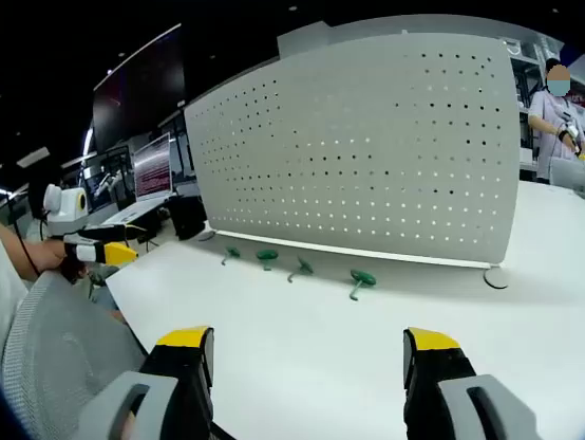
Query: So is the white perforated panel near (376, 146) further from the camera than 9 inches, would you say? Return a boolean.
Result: True
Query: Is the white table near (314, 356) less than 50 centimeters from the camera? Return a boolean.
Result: True
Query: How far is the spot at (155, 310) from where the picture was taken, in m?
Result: 0.326 meters
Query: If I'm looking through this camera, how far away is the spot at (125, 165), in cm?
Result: 342.1 centimeters
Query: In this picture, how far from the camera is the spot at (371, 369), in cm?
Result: 18.3 centimeters
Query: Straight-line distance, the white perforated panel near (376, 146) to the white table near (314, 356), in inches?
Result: 11.8 inches
